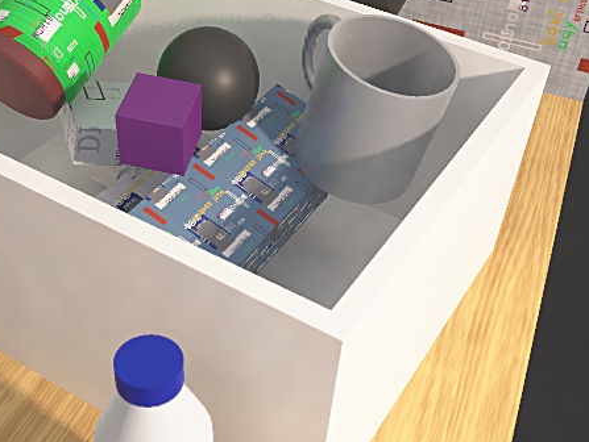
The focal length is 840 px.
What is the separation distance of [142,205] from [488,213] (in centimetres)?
24.0

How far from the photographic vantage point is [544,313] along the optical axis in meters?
1.49

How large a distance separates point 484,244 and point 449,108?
10.4 centimetres

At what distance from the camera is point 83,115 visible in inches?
23.87

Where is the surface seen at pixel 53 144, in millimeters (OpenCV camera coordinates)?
(-215, -69, 751)

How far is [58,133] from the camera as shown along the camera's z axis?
30.04 inches

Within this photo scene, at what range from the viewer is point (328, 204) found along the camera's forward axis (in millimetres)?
714

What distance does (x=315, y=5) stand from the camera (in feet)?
2.08

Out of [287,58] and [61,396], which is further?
[287,58]

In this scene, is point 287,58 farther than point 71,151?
Yes

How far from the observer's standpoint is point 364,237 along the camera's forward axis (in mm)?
685

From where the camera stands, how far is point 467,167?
483mm

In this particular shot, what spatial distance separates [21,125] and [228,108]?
0.771 feet

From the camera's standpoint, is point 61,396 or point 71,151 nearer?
point 61,396

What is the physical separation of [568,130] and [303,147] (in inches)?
14.56

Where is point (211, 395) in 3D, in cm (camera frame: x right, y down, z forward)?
(-4.6, 9.6, 45.9)

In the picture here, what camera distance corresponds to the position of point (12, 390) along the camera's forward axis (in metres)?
0.55

